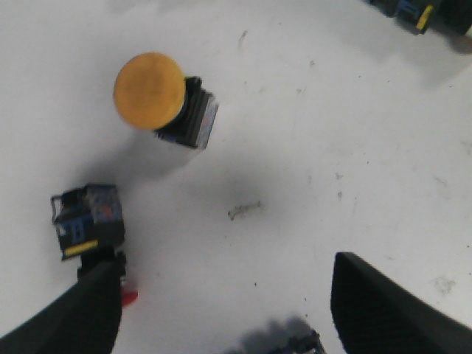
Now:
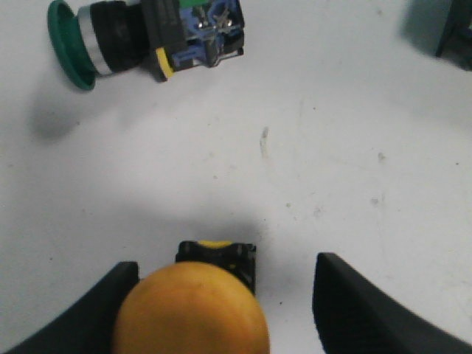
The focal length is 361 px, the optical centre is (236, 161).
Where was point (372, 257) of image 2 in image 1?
[288, 124]
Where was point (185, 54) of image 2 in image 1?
out of view
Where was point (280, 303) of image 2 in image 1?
[224, 140]
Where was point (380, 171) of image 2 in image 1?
[310, 72]
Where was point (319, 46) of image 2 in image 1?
out of view
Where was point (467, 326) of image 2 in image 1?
[334, 179]
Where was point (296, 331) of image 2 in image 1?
[229, 158]
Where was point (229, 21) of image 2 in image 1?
out of view
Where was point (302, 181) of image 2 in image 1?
[259, 69]
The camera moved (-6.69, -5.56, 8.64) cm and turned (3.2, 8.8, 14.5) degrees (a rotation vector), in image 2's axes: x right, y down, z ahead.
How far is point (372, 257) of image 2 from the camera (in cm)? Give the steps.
Same point in image 1: (288, 124)
Lens distortion: small
With the camera's turn undone = (288, 124) rotated by (-3.2, -8.8, -14.5) degrees = (224, 140)
Disparity in x = 224 − 372 = -148 px
Pixels from centre = 224 − 236 = -12 px
Depth = (focal length × move right − pixels from centre × move ahead) / disparity = (361 × (-6.69) − (-12) × 8.64) / (-148) = (-2415.09 − (-103.68)) / (-148) = -2311.41 / (-148) = 15.6 cm
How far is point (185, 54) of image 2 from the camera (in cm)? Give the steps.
Same point in image 1: out of view, so can't triangulate
Estimated depth ≈ 15.5 cm
